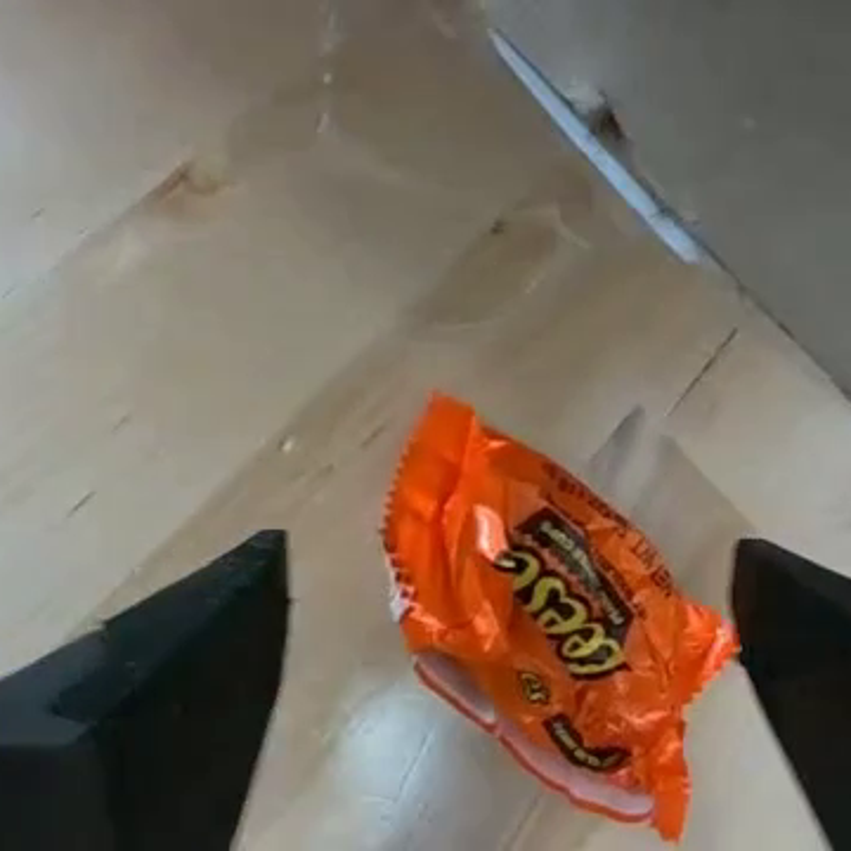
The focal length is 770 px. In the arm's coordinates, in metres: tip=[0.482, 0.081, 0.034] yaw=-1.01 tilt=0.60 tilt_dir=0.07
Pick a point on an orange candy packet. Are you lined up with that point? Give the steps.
Orange candy packet: at (561, 641)
Spot straight below the gripper: (488, 566)
Gap right in the image: about 0.017 m
Gap up in the image: about -0.013 m
Image right, in the arm's axes = (cos(yaw), sin(yaw)) = (cos(-1.01), sin(-1.01)) = (0.532, -0.847)
Image up, in the arm's axes = (-sin(yaw), cos(yaw)) = (0.847, 0.532)
Move = gap right * image right + gap up * image up = 0.017 * (0.532, -0.847) + (-0.013) * (0.847, 0.532) = (-0.002, -0.021) m
Goal = tip + move = (0.482, 0.081) + (-0.002, -0.021) = (0.480, 0.060) m
Distance to move = sqrt((-0.002)^2 + (-0.021)^2) = 0.021 m
Lined up (within 0.02 m)? 0.021 >= 0.02, so no
